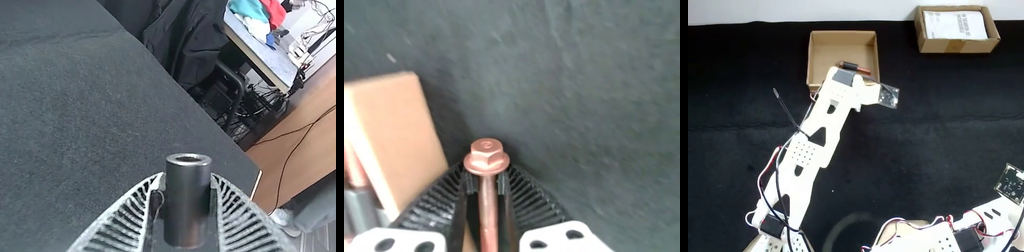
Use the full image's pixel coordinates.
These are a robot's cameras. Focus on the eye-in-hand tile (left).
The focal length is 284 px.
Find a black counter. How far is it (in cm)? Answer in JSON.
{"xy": [59, 111], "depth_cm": 25.3}
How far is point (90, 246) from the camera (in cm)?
8.5
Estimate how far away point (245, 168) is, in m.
0.386
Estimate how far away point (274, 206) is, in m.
1.251
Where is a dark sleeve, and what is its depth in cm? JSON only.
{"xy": [186, 212], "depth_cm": 12.1}
